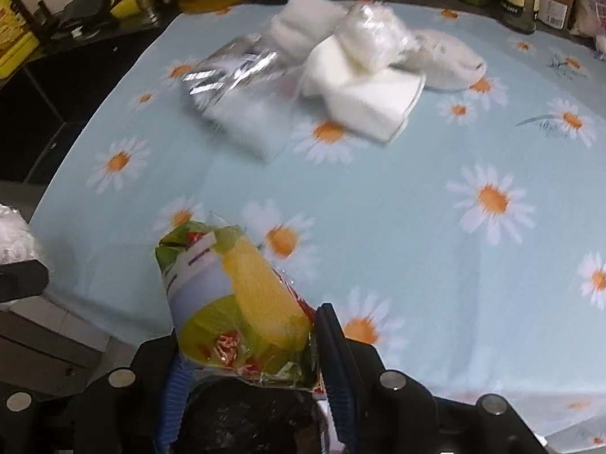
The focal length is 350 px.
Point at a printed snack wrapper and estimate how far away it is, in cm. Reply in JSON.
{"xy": [241, 323], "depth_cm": 9.2}
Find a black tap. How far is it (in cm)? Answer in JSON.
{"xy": [35, 27], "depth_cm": 51.4}
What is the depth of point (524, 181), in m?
0.200
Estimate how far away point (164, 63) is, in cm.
37.6
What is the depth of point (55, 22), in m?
0.551
